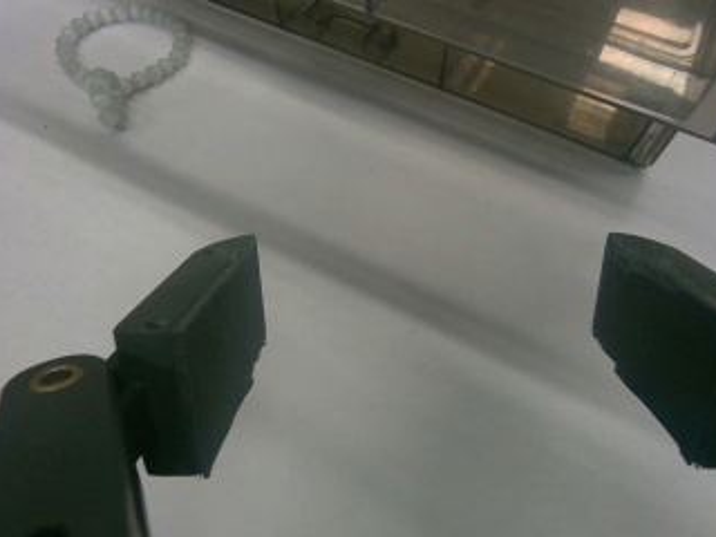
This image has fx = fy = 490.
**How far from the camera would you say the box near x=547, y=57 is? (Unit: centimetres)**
about 8.6 centimetres

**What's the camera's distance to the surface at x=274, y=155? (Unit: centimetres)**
about 17.3 centimetres

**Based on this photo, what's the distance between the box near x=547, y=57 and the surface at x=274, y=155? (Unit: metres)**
about 0.108 metres

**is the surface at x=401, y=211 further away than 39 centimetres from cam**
no

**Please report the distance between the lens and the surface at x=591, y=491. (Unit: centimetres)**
about 12.1 centimetres

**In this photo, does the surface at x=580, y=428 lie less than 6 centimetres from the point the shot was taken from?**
no

